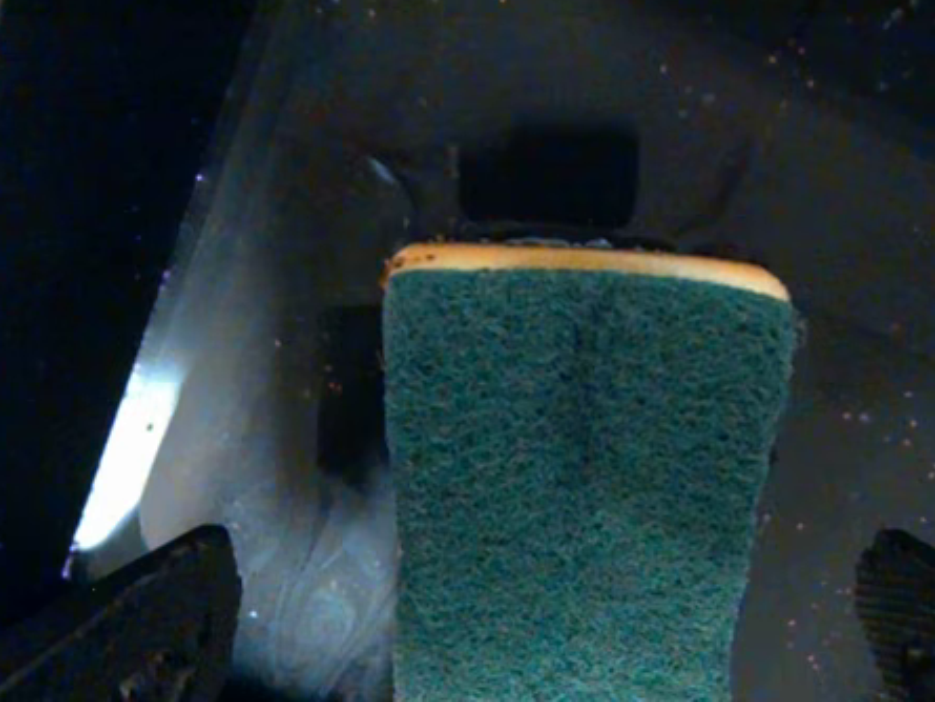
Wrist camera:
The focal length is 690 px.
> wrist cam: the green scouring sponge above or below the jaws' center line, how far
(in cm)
0.6 cm up
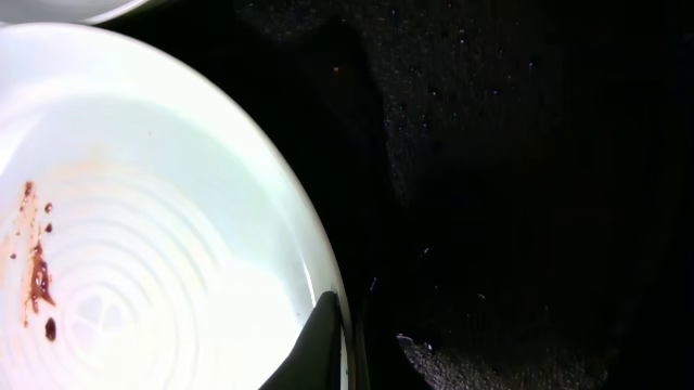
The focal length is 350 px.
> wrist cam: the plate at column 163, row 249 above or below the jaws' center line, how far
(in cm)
1.2 cm up
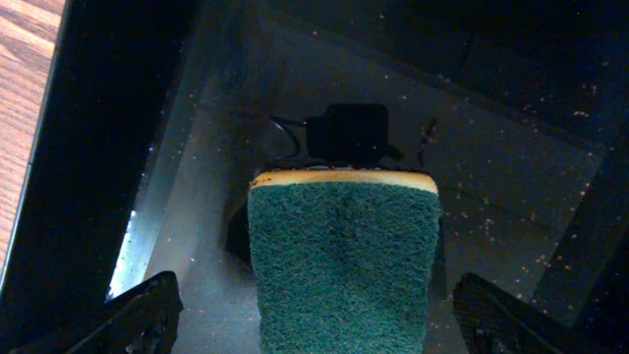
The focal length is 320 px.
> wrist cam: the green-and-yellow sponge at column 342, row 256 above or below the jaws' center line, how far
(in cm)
1.1 cm up
